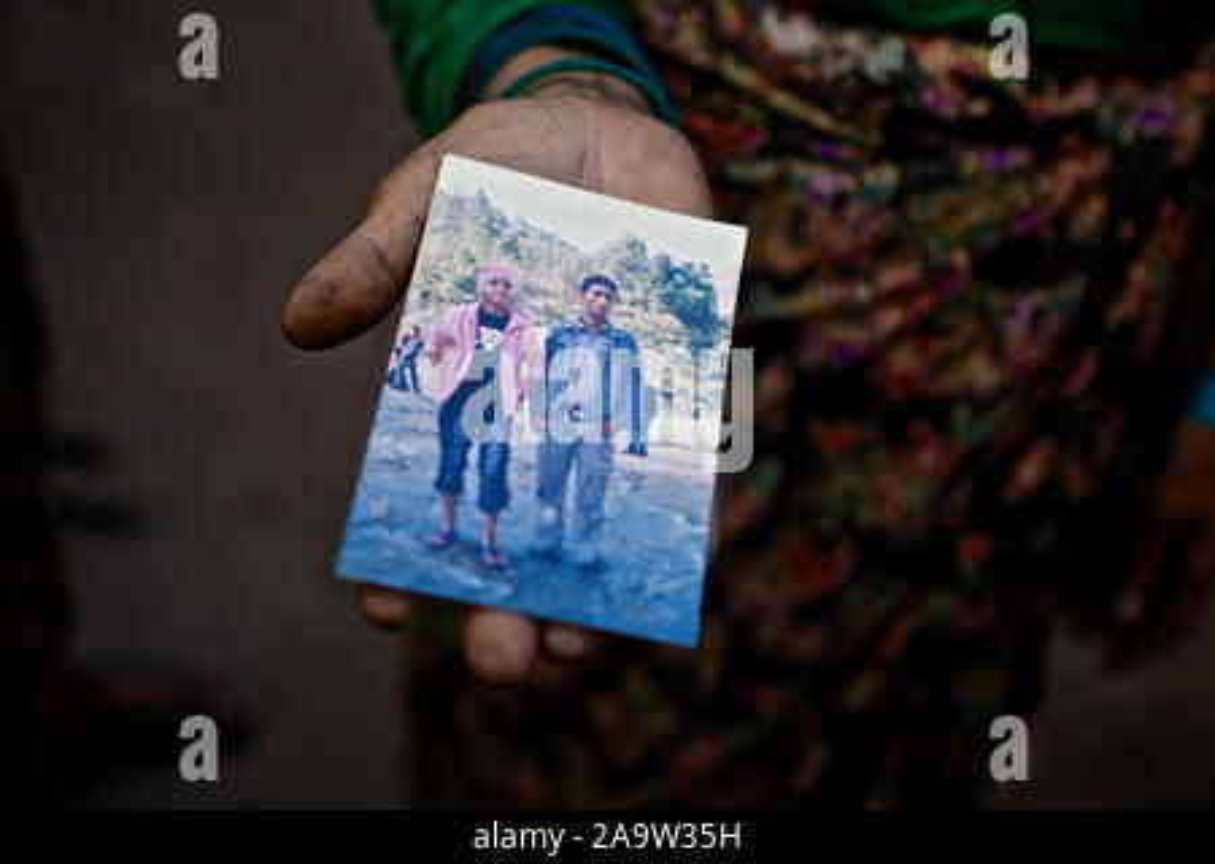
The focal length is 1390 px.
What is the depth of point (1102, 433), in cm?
49.4
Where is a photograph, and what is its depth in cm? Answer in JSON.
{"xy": [554, 406], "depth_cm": 40.9}
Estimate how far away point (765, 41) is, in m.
0.442
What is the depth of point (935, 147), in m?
0.454
